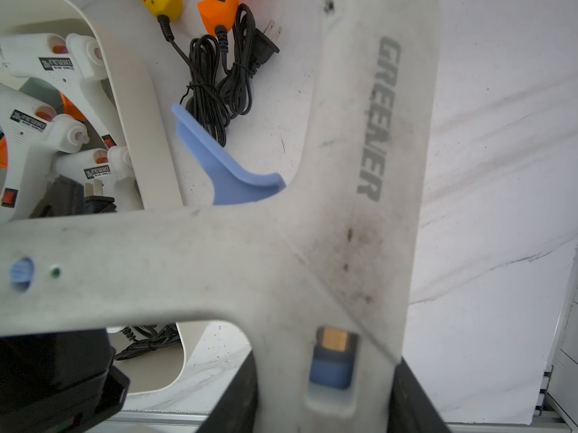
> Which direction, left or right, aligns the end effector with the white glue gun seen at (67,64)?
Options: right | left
left
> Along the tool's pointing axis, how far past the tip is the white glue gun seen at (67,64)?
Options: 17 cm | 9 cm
17 cm
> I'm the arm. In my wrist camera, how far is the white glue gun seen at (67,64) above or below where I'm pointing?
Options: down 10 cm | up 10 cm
up 10 cm
